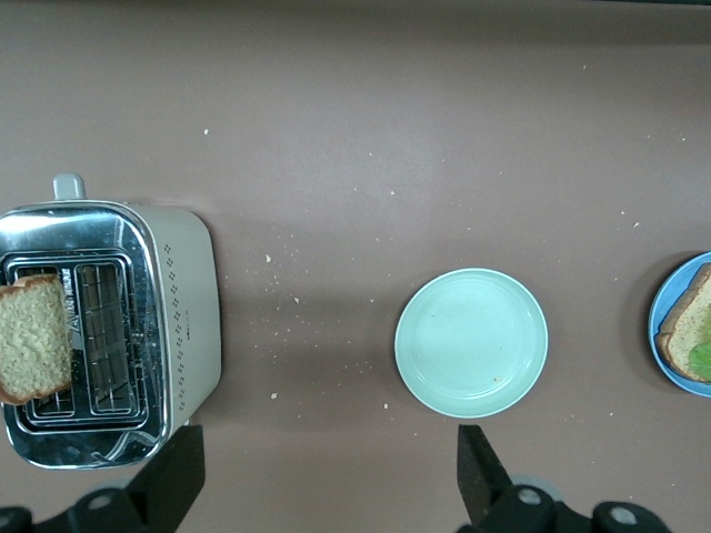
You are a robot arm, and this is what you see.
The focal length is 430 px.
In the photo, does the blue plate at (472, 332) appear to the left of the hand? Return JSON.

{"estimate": false}

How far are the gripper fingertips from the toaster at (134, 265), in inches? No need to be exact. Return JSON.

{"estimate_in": 11}

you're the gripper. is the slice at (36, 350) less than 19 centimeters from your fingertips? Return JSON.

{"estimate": false}

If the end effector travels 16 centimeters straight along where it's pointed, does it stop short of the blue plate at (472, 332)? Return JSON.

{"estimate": true}

